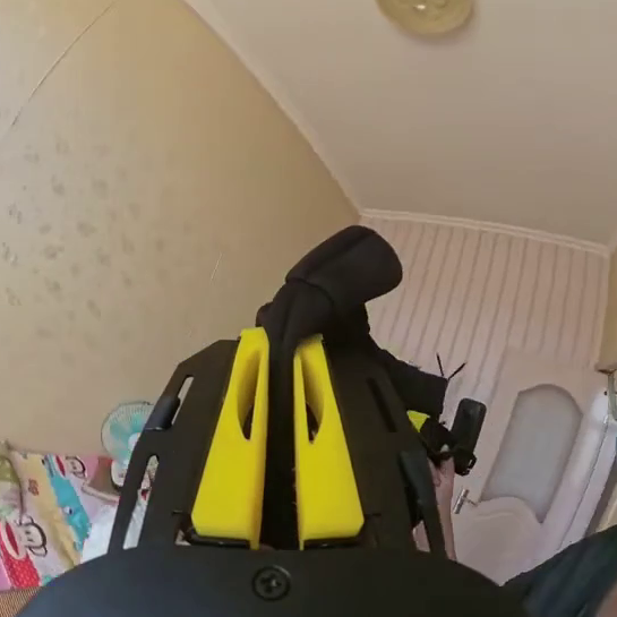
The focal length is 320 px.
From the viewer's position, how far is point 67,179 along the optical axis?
104.3cm

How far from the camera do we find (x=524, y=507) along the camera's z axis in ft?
5.191

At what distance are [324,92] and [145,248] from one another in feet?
4.890

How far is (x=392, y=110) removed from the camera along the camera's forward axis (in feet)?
5.866

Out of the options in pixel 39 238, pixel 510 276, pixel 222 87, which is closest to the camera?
pixel 39 238

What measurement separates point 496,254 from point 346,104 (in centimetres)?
157.0

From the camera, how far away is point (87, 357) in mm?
1250

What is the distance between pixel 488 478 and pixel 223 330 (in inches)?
80.04

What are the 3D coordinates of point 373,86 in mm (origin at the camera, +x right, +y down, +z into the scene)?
(406, -1348, 1661)

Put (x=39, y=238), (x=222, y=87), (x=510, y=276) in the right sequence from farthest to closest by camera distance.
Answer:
1. (x=510, y=276)
2. (x=222, y=87)
3. (x=39, y=238)

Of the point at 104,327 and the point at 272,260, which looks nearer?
the point at 104,327

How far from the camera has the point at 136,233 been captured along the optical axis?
4.495ft

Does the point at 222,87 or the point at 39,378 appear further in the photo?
the point at 222,87

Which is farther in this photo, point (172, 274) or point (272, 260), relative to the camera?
point (272, 260)

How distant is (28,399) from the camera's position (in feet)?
3.328

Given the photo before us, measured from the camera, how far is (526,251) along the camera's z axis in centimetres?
216.1

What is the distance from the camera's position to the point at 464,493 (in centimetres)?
178.6

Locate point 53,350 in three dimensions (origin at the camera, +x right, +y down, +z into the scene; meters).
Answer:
(-1.116, 0.165, 1.108)

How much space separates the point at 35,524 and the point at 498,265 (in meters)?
3.105

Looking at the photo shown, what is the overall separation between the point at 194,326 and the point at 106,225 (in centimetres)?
76.0

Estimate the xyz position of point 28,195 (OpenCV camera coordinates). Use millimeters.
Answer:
(-1106, -484, 923)

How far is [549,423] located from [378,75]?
244.5 centimetres

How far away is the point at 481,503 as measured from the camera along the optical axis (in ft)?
5.635
